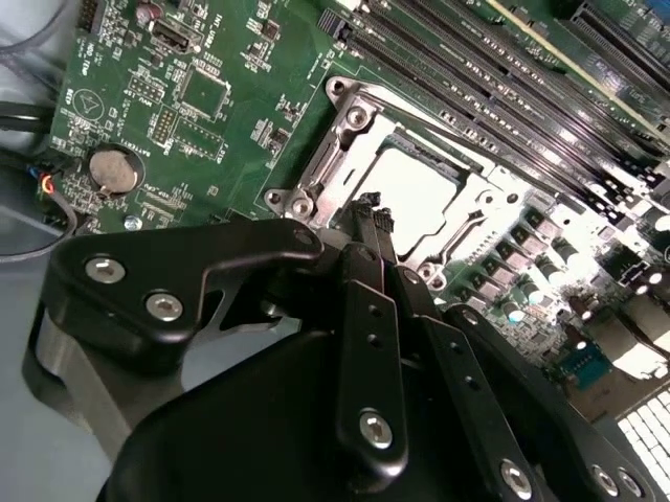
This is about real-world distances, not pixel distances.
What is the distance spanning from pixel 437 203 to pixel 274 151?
75mm

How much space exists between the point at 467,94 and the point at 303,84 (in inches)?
2.59

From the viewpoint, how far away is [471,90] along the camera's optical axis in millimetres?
164

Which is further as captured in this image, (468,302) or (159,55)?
(468,302)

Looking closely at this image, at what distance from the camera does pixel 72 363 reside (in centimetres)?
7.1

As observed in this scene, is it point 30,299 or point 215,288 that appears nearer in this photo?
point 215,288

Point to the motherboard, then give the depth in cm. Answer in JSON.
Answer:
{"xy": [225, 126], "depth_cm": 17.4}

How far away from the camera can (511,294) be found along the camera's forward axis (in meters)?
0.220

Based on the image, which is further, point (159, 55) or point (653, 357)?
point (653, 357)

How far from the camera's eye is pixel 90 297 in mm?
66

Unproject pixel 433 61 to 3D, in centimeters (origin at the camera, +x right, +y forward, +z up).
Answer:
(3.8, 15.8, 7.2)

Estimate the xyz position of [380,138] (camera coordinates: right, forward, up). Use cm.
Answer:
(1.9, 16.9, 4.5)

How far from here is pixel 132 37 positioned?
15.6 cm

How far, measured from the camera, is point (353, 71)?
6.41 inches

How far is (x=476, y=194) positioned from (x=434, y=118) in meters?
0.038

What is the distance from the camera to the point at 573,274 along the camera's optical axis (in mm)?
213

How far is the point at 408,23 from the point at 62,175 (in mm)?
152

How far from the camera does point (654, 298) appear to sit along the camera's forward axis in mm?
210
